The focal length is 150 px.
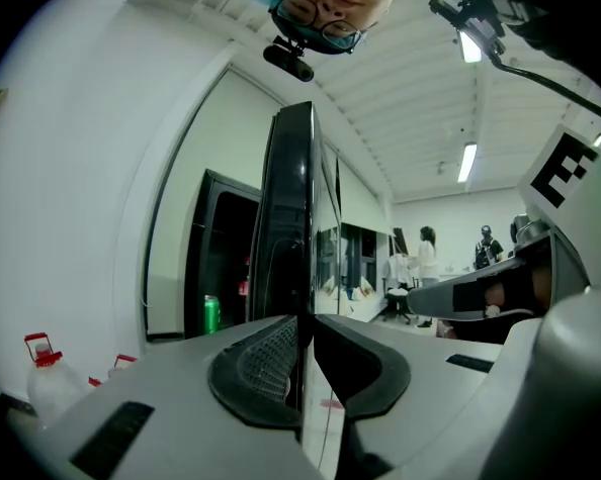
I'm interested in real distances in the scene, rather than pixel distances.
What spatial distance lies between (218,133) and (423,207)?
456.0 centimetres

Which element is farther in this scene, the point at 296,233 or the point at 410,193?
the point at 410,193

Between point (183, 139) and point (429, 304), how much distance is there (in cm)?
130.6

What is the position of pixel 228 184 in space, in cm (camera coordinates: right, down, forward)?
(-14.7, -11.4, 28.4)

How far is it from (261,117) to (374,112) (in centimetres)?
173.1

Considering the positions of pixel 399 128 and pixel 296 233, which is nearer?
pixel 296 233

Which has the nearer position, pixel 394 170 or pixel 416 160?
pixel 416 160

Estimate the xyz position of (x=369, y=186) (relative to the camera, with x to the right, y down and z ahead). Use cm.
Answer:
(170.6, -132.7, 346.4)

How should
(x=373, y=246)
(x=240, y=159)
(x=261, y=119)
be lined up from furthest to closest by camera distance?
(x=373, y=246), (x=261, y=119), (x=240, y=159)

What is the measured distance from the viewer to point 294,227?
110mm

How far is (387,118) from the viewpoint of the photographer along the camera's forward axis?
182.9 cm

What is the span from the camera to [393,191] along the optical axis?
13.166 ft

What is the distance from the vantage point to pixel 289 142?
12.1cm

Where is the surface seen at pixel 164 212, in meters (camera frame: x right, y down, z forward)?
(-0.751, -0.153, 0.673)

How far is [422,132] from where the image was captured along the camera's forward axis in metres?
1.888

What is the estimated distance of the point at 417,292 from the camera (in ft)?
0.412

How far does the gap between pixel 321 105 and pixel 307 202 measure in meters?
2.417

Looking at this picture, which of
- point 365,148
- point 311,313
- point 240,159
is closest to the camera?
point 311,313

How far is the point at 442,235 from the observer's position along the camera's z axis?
293.5 centimetres

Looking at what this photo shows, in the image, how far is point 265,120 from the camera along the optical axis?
1310mm

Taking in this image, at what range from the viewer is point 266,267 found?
4.28 inches

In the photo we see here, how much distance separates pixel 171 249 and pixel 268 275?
897 mm

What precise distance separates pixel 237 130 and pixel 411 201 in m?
4.363
